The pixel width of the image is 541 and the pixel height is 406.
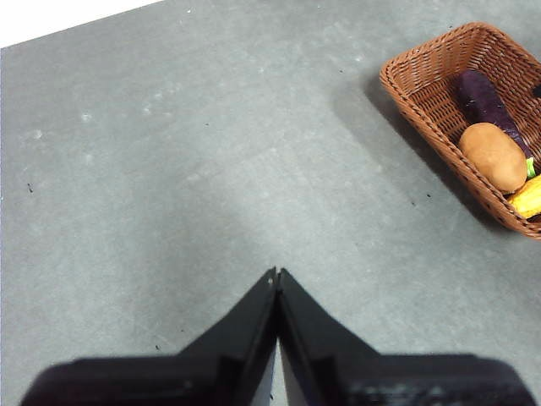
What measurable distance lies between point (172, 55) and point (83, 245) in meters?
0.331

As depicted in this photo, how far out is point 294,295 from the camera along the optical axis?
0.107 m

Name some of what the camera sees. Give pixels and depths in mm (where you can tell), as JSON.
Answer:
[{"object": "purple eggplant", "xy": [483, 98], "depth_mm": 520}, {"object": "basket", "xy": [423, 111]}, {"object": "tan potato", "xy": [494, 156], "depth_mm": 450}]

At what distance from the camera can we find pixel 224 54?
61.2cm

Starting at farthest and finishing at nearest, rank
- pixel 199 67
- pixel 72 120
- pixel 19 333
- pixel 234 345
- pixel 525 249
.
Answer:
pixel 199 67 > pixel 72 120 > pixel 525 249 > pixel 19 333 > pixel 234 345

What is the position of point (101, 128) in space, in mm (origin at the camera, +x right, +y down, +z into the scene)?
(-241, -104, 532)

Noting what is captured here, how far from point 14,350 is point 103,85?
1.220ft

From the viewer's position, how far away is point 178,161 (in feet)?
1.665

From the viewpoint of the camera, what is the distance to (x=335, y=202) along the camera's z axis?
0.481m

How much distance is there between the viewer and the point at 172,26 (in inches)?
25.27

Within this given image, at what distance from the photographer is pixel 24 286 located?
421mm

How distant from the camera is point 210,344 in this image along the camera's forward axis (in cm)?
8.2

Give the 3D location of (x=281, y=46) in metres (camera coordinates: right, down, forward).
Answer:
(0.006, -0.256, 0.624)

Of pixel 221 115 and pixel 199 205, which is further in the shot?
pixel 221 115

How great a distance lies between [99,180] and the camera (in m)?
0.490

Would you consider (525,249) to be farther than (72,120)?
No

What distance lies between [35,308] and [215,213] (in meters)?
0.214

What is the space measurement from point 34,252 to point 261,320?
0.441 metres
